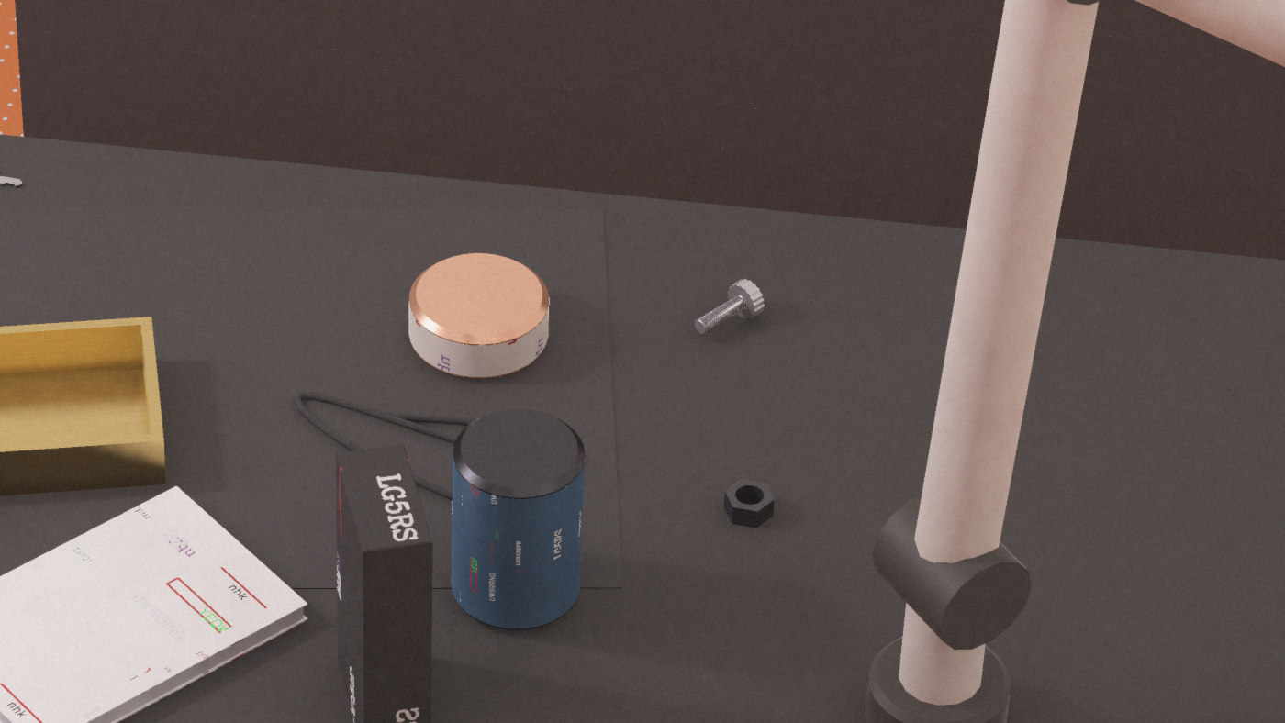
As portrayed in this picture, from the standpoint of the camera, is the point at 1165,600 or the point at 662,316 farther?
the point at 662,316

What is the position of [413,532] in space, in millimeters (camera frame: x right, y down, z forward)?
(-122, 91, 2503)

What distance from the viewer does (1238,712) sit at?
8.688 feet

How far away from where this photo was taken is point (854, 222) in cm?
296.7

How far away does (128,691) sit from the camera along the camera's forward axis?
2610 millimetres

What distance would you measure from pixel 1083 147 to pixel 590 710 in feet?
2.513

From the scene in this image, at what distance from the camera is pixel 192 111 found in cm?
329.7

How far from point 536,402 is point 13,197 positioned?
1.245ft

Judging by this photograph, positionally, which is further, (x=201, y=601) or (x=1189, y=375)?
(x=1189, y=375)

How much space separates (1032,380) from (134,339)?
0.544 m

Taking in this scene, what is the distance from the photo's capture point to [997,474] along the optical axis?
249.1 cm

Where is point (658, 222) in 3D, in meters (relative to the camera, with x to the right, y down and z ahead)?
(0.010, -0.088, 2.960)

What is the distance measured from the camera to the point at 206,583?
2678 millimetres

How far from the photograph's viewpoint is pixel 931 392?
2846mm

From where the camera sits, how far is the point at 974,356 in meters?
2.439

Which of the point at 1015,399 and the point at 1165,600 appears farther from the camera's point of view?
the point at 1165,600

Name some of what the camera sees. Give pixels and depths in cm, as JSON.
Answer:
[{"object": "nut", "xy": [749, 495], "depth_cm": 276.3}, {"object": "can", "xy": [478, 316], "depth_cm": 283.0}]

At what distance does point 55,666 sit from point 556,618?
0.936ft
